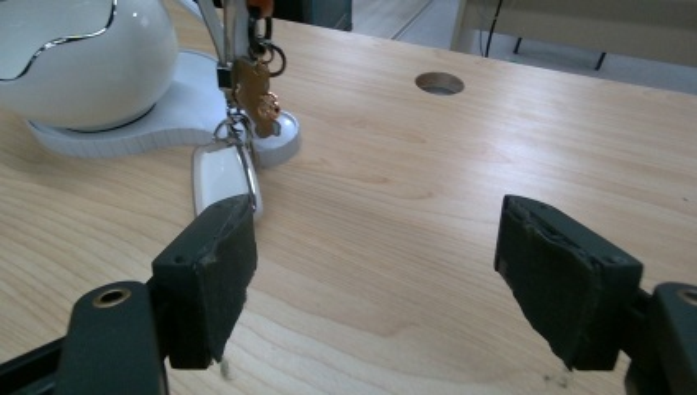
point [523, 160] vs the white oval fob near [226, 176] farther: Point [523, 160]
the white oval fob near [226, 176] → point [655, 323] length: 208 millimetres
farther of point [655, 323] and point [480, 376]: Point [480, 376]
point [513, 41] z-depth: 2043 millimetres
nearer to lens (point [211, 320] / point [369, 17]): Point [211, 320]
